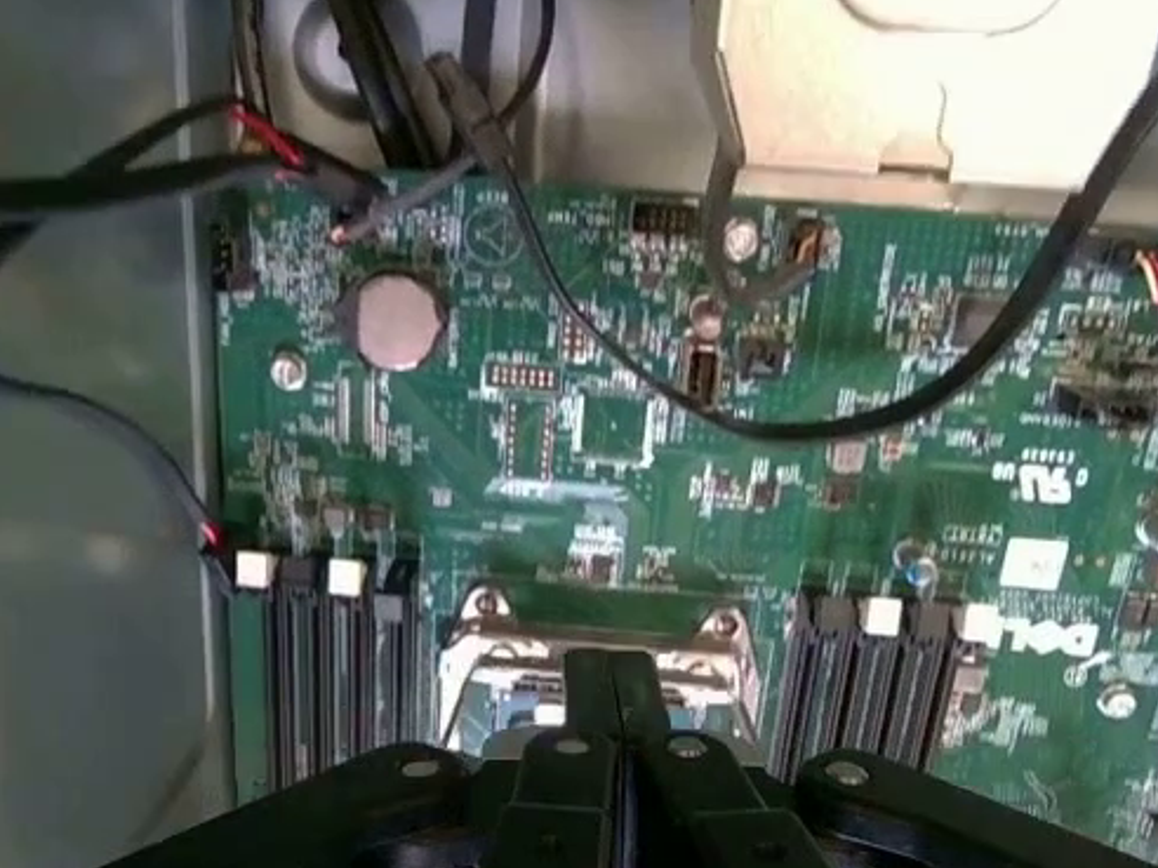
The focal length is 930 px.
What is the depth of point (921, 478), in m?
0.203
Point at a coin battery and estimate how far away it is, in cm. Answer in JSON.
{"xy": [394, 318], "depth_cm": 19.6}
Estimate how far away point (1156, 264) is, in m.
0.169
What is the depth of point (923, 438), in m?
0.200
